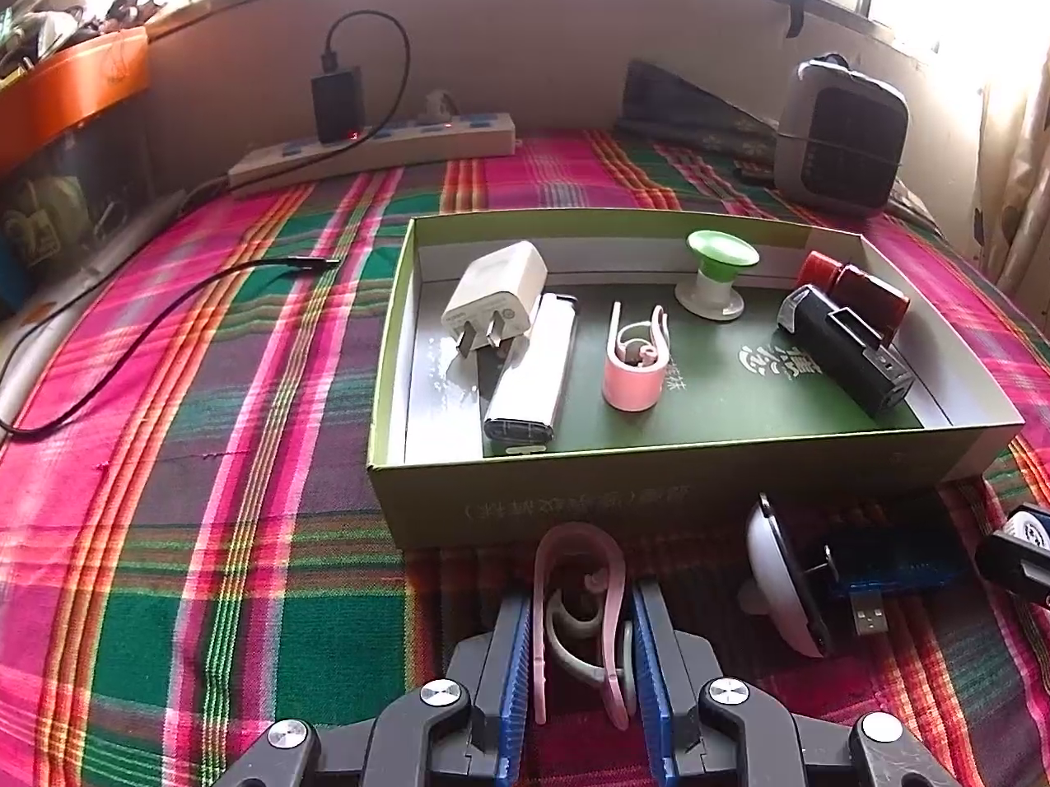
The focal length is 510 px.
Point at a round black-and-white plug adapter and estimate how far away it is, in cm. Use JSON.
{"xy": [781, 589], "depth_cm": 10.9}
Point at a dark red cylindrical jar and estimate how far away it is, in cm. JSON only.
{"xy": [859, 292], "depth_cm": 20.8}
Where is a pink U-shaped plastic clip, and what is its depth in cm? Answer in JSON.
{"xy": [579, 605], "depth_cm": 12.8}
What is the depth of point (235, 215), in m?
0.297
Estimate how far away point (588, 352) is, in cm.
19.8
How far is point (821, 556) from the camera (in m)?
0.131
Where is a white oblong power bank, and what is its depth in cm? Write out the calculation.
Position in the image: (534, 374)
Edge pixels: (509, 366), (565, 380)
Size in the image = sqrt((565 - 509)^2 + (380 - 366)^2) = 58 px
True size: about 2.1 cm
Depth = focal length * true size / size in the image = 510 * 2.1 / 58 = 18.5 cm
